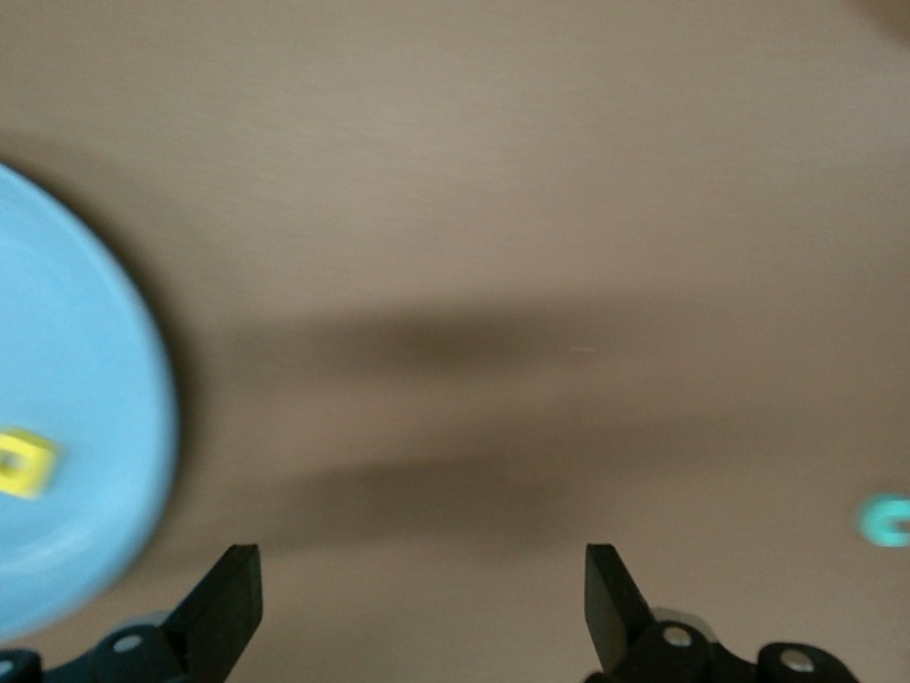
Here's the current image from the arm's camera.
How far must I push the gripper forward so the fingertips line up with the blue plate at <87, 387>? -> 6 centimetres
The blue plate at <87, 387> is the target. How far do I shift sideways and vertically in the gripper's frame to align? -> Left 14 centimetres; up 4 centimetres
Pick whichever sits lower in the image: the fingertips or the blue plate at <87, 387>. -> The fingertips
